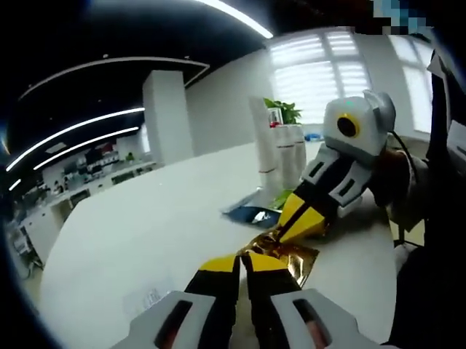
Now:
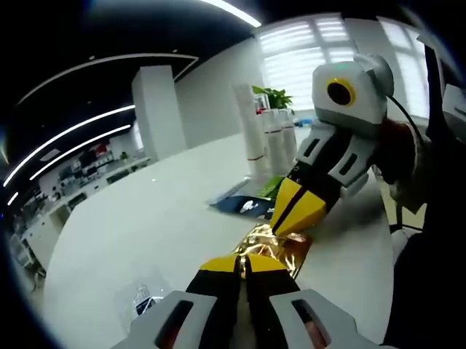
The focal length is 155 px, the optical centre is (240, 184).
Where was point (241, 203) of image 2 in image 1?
[253, 214]
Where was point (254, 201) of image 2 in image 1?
[266, 213]
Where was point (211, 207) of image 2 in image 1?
[223, 215]
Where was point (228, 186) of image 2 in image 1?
[240, 196]
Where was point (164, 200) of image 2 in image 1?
[173, 205]
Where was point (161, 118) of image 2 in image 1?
[169, 124]
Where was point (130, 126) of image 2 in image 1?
[138, 128]
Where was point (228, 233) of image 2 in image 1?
[241, 241]
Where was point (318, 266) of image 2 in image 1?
[324, 273]
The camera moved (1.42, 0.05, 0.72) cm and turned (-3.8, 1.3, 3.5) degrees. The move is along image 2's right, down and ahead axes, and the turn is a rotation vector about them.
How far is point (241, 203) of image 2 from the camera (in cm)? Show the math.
In image 1: (253, 214)
Lens distortion: small
Corrected for the turn = (253, 214) rotated by (3.8, -1.3, -3.5) degrees = (251, 203)
Disparity in x = 251 − 241 = 10 px
Pixels from centre = 251 − 240 = 11 px
Depth = (focal length × move right − pixels from centre × move ahead) ÷ disparity = (155 × 1.42 − 11 × 0.72) ÷ 10 = (220.1 − 7.92) ÷ 10 = 212.18 ÷ 10 = 21.2 cm
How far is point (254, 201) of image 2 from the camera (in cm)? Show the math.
In image 1: (266, 213)
Lens distortion: small
Corrected for the turn = (266, 213) rotated by (3.8, -1.3, -3.5) degrees = (264, 201)
Disparity in x = 264 − 254 = 10 px
Pixels from centre = 264 − 240 = 24 px
Depth = (focal length × move right − pixels from centre × move ahead) ÷ disparity = (155 × 1.42 − 24 × 0.72) ÷ 10 = (220.1 − 17.28) ÷ 10 = 202.82 ÷ 10 = 20.3 cm
